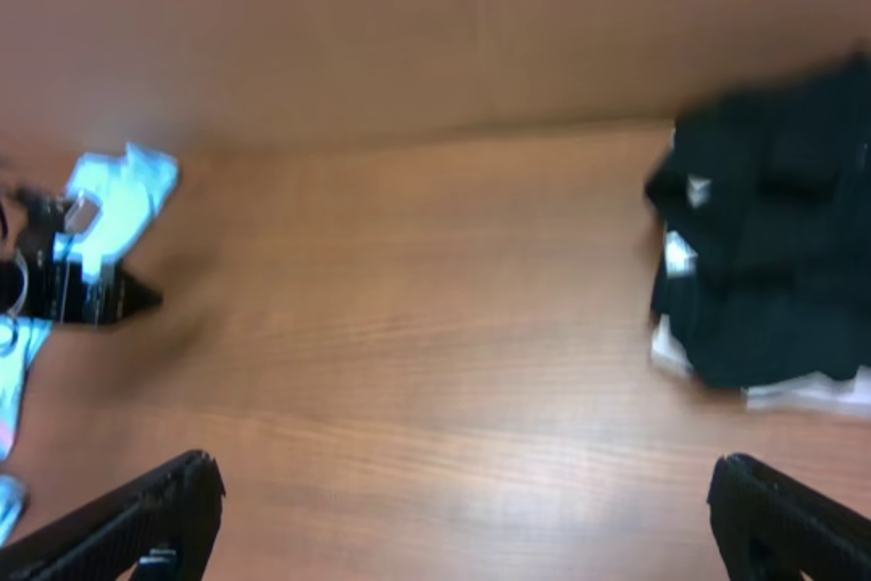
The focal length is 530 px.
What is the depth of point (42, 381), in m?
0.69
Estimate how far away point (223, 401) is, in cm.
61.3
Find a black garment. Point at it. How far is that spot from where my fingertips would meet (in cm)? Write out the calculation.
Where the fingertips would meet: at (463, 480), depth ~ 9.5 cm
Black garment: at (833, 228), depth ~ 39.0 cm
Ahead = object depth - fingertip depth = 39.0 - 9.5 = 29.5 cm
Right of the fingertips ~ 27.7 cm
Down from the fingertips ~ -8.0 cm
Total distance = sqrt(ahead**2 + right**2 + down**2) = sqrt(29.5**2 + 27.7**2 + (-8.0)**2) = 41.2 cm
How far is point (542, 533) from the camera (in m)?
0.48
